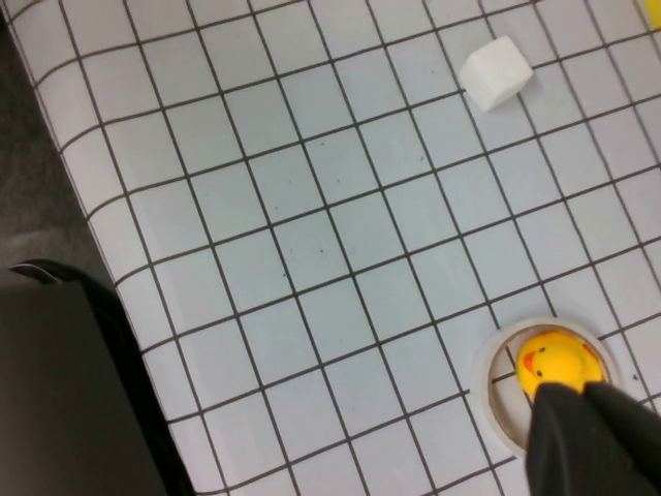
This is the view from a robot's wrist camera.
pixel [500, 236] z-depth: 42.9 centimetres.
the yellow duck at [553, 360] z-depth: 37.7 centimetres.
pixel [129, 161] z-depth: 41.0 centimetres.
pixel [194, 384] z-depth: 38.9 centimetres.
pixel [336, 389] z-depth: 39.7 centimetres.
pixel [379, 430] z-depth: 39.5 centimetres.
